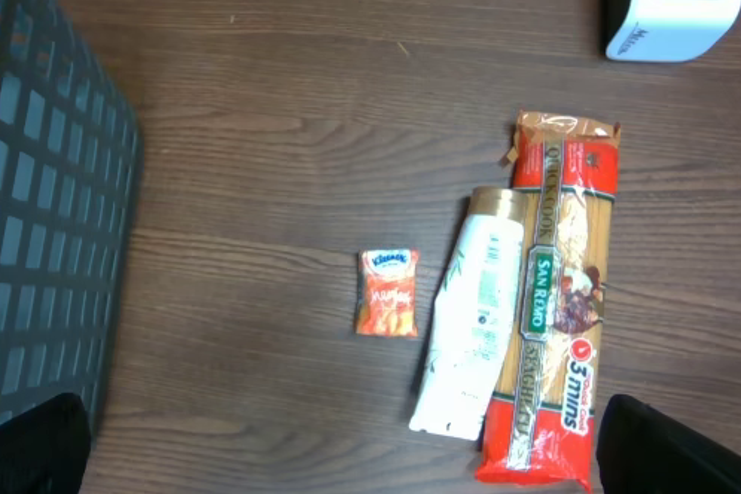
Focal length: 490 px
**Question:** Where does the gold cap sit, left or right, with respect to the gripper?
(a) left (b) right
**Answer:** (b) right

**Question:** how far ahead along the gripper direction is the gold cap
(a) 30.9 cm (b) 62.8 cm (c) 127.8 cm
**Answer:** (a) 30.9 cm

